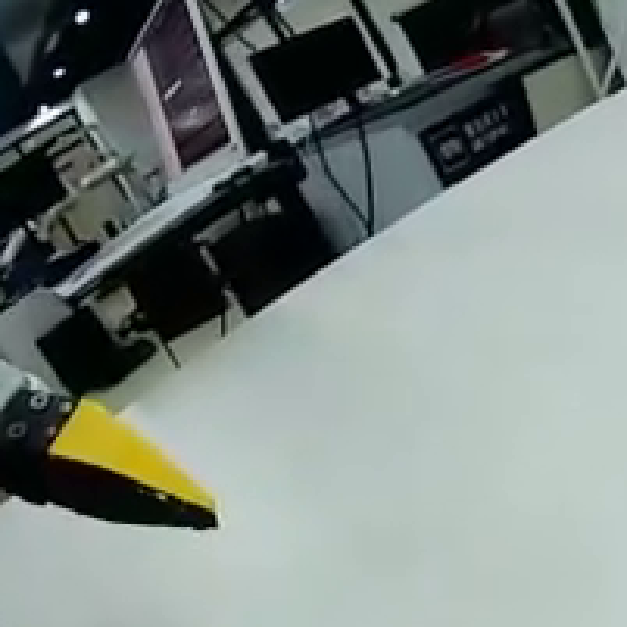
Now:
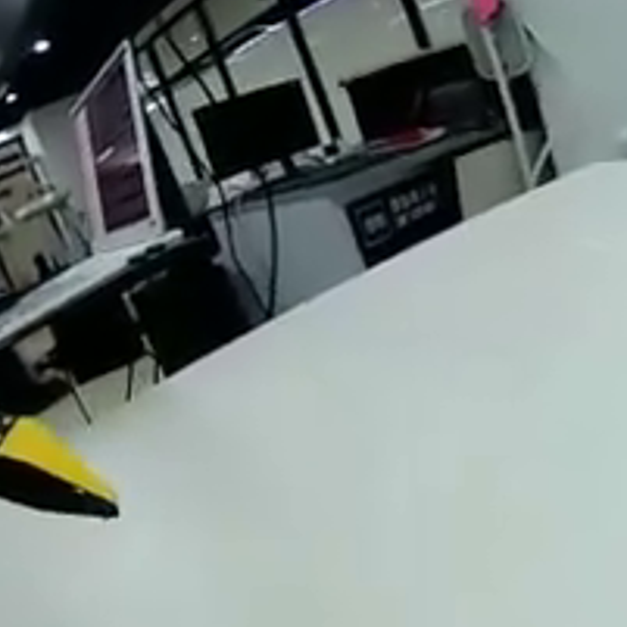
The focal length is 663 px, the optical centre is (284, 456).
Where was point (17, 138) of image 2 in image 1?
[70, 111]
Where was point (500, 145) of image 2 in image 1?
[566, 60]
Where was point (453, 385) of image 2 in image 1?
[602, 271]
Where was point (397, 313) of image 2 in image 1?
[515, 212]
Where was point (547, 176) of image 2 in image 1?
[617, 85]
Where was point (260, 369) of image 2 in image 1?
[375, 282]
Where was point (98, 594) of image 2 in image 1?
[233, 533]
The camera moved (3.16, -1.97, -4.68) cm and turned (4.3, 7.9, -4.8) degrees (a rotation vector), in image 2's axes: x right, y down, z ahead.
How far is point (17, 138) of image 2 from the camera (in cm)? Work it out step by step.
Match in image 1: (70, 111)
Lens distortion: too large to triangulate
Estimated depth ≈ 429.7 cm
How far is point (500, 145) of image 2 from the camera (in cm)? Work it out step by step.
Match in image 1: (566, 60)
Lens distortion: too large to triangulate
Estimated depth ≈ 217.8 cm
